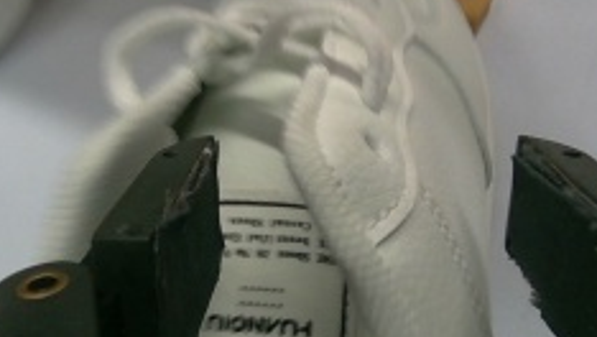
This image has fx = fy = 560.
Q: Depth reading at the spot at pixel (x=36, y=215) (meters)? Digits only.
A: 0.234
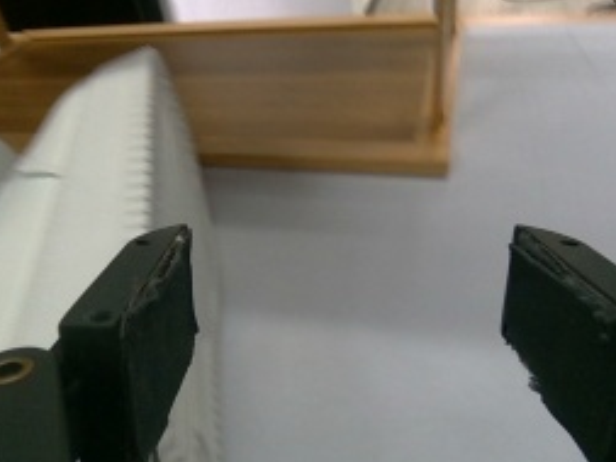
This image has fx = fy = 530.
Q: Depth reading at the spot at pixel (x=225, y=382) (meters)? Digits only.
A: 0.220
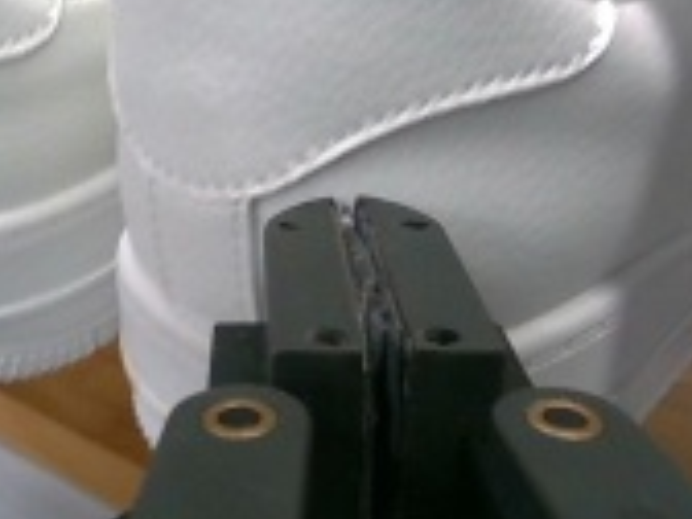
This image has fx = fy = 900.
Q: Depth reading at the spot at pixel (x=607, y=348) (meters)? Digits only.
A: 0.145
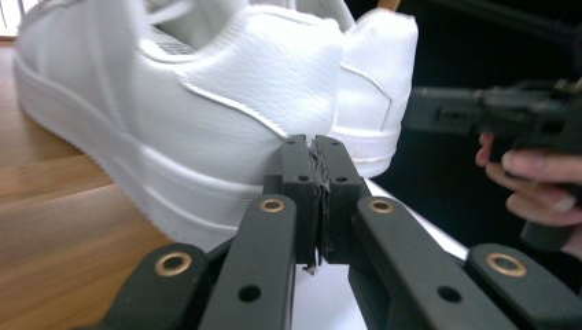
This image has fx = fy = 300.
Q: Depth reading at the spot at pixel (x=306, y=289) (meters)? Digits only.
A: 0.357
